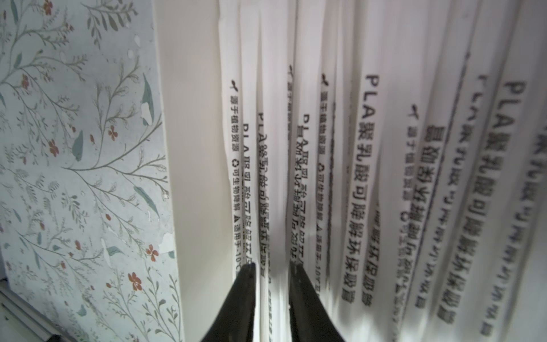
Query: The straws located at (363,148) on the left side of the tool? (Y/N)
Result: N
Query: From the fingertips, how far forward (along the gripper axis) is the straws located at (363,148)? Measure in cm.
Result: around 1.9 cm
